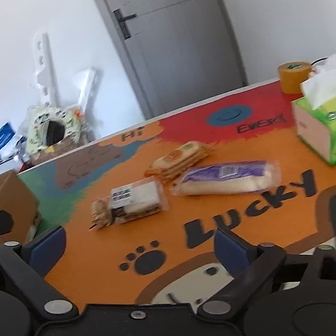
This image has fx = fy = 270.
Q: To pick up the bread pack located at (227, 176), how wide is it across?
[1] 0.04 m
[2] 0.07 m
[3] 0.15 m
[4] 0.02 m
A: 1
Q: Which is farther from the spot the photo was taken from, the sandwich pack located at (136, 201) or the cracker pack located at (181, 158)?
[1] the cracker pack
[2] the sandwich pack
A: 1
